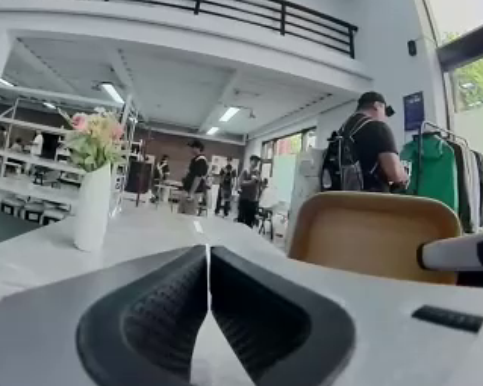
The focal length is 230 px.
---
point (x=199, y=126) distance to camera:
522 centimetres.
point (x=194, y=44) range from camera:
221 centimetres.
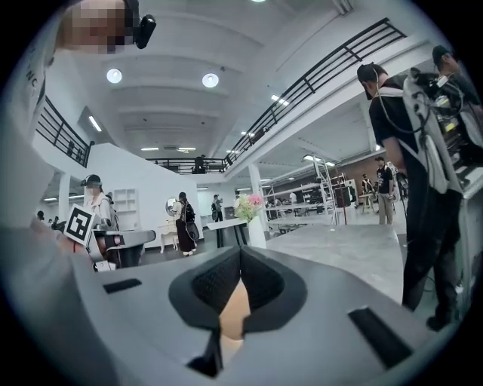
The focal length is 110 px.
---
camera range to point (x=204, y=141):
729 centimetres.
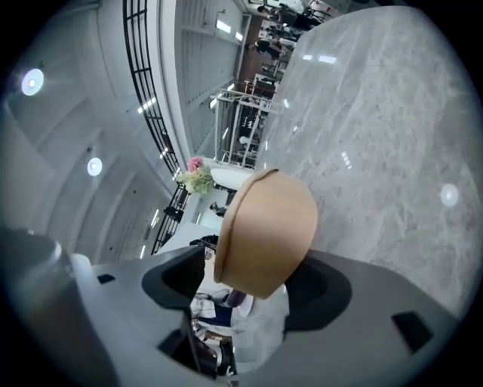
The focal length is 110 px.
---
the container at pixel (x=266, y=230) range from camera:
12 centimetres.
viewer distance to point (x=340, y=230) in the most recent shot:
9 centimetres.
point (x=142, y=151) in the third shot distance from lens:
357 centimetres.
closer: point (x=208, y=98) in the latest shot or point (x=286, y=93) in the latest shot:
Point (x=286, y=93) in the latest shot.
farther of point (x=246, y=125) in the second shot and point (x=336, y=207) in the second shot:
Point (x=246, y=125) in the second shot.
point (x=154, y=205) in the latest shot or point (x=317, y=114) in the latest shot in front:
Point (x=317, y=114) in the latest shot.
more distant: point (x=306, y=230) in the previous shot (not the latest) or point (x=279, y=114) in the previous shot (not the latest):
Point (x=279, y=114) in the previous shot (not the latest).
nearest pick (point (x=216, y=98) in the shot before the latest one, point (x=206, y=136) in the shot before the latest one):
Point (x=216, y=98) in the shot before the latest one.
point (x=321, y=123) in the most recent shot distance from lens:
15 centimetres.
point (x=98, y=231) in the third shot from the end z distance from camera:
46 centimetres.
